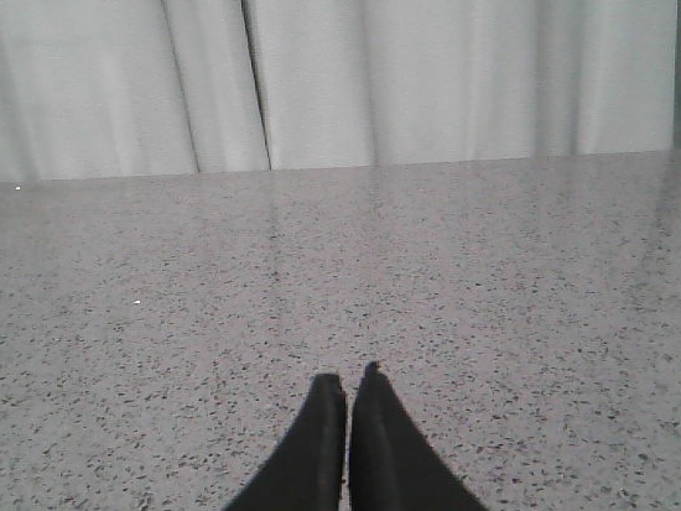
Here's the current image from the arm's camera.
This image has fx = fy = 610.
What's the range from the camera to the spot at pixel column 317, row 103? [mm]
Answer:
578 mm or so.
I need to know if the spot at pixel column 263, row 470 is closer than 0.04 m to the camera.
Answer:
No
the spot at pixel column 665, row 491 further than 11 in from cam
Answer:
No
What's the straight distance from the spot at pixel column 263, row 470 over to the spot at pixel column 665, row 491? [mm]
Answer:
It comes to 185 mm.
